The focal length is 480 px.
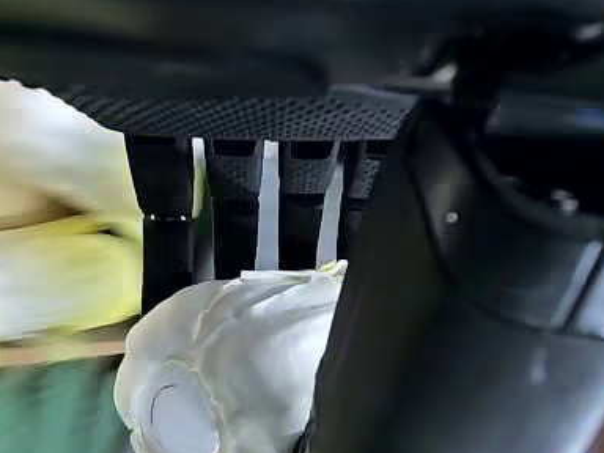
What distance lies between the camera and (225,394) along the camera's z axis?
0.293ft

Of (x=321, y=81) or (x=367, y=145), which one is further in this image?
(x=367, y=145)

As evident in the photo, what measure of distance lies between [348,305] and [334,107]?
3.5cm

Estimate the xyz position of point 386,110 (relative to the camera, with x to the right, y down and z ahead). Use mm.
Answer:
(13, -18, 80)

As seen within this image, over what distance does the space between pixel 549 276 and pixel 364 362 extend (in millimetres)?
24

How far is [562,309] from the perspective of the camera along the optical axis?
0.043 meters

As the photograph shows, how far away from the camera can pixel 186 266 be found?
13.7 cm

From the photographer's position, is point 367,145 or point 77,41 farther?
point 367,145

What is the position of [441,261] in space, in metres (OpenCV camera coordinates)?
(0.013, 0.003, 0.046)

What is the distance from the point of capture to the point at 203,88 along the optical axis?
0.060 meters

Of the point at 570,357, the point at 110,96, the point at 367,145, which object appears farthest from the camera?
the point at 367,145

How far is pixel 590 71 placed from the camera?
5.1 centimetres

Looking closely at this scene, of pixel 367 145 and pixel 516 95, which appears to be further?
pixel 367 145

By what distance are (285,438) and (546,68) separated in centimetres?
7.1

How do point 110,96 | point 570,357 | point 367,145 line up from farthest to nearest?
point 367,145 > point 110,96 > point 570,357

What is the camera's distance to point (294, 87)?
0.198ft

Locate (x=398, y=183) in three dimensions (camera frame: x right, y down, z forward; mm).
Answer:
(10, -4, 52)

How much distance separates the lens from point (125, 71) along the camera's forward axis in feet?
0.183

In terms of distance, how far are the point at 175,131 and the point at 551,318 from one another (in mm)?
73

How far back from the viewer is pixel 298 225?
155 millimetres

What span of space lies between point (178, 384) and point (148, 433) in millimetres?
14

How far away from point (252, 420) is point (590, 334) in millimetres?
62

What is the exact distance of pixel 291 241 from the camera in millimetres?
159
